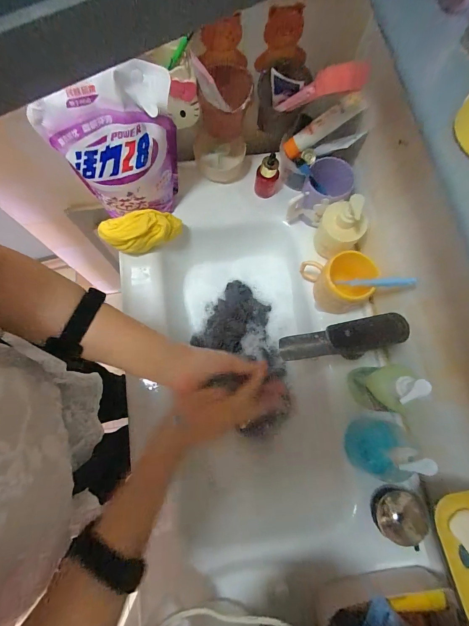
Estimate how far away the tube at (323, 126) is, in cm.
55.7
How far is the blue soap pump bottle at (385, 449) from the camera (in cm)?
44.3
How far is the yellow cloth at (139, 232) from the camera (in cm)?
56.6
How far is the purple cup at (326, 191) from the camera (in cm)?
57.3
